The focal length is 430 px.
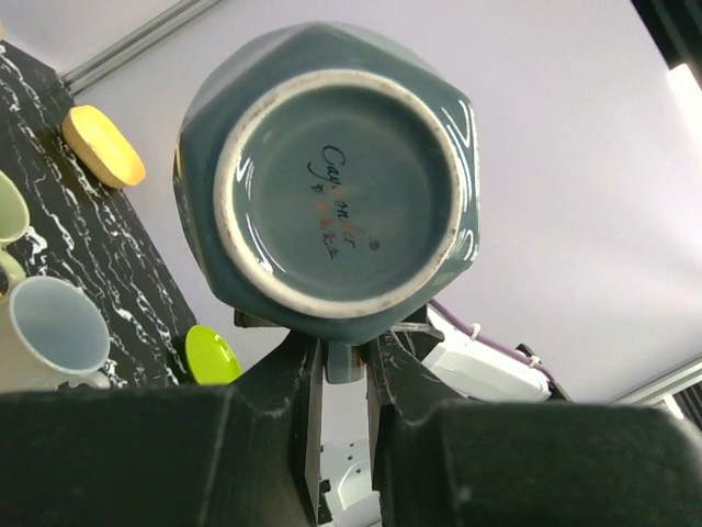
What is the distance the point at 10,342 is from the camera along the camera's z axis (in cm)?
29.0

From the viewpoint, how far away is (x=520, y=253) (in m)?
0.773

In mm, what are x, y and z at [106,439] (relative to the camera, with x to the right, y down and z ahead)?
(-18, 13, 32)

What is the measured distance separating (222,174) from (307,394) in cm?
4.6

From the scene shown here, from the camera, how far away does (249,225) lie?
0.082 metres

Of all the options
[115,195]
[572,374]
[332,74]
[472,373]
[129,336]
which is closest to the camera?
[332,74]

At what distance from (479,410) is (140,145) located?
2.973ft

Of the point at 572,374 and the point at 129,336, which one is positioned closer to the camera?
the point at 129,336

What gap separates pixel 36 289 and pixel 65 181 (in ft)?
1.128

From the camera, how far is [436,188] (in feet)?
0.275

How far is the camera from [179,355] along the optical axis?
25.19 inches

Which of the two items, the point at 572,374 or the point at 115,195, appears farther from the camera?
the point at 572,374

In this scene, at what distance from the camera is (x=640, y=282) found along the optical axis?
0.763m

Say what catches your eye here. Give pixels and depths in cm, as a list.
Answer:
- handle [343, 360]: 11.7 cm

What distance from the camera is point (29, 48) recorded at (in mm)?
698

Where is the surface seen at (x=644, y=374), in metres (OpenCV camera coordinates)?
(0.533, 0.196, 0.773)

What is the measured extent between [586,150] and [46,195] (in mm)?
846

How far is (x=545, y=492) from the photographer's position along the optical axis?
1.18 inches
